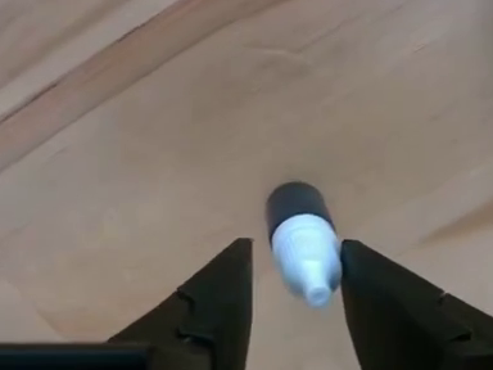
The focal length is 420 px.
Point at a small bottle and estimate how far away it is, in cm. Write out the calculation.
Location: (301, 224)
Endpoints: (274, 255), (336, 233)
Size in the image = sqrt((336 - 274)^2 + (255 - 233)^2) = 66 px
True size ≈ 1.7 cm
Distance = focal length * true size / size in the image = 420 * 1.7 / 66 = 10.8 cm
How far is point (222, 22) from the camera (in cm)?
12.0
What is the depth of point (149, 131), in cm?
13.2
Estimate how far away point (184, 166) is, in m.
0.14
